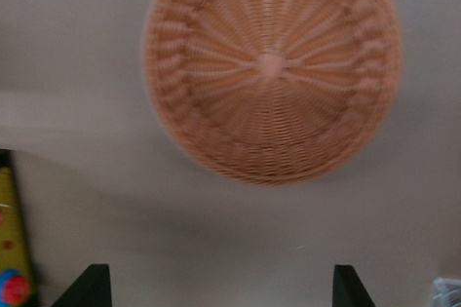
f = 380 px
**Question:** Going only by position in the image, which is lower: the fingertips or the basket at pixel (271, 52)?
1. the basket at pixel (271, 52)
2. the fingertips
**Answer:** 2

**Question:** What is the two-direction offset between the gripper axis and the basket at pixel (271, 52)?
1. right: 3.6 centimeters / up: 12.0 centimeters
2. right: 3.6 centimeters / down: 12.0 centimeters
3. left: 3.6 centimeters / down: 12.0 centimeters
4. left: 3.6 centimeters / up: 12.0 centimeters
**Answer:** 1

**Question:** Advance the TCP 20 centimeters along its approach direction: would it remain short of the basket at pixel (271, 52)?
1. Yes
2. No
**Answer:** 1

